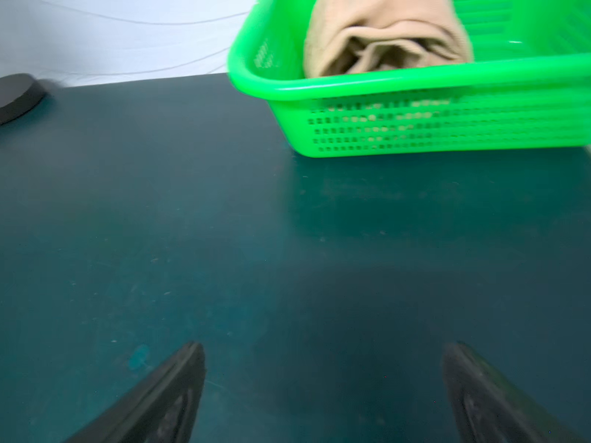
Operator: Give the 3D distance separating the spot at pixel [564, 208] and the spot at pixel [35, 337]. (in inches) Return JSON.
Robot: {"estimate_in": 17.6}
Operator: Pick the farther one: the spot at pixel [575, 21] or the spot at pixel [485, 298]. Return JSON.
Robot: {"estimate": "spot at pixel [575, 21]"}
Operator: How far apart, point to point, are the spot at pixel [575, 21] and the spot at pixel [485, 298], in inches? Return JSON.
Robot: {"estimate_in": 12.9}
